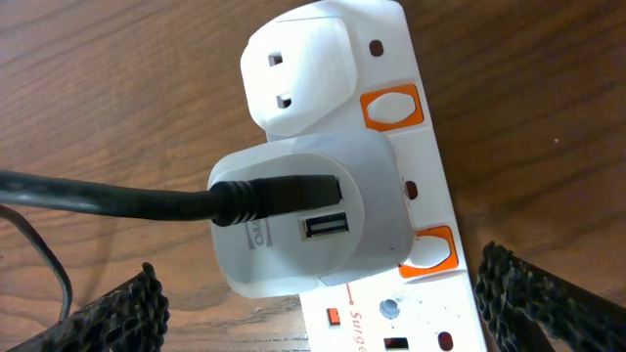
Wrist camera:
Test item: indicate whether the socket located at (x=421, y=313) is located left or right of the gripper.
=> right
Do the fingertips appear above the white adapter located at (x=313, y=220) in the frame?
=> No.
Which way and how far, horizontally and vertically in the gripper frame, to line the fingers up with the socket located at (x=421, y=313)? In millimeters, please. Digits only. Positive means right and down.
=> (40, 21)
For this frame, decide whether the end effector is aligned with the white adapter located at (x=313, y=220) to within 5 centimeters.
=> Yes.
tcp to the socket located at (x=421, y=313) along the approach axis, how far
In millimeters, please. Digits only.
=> 11
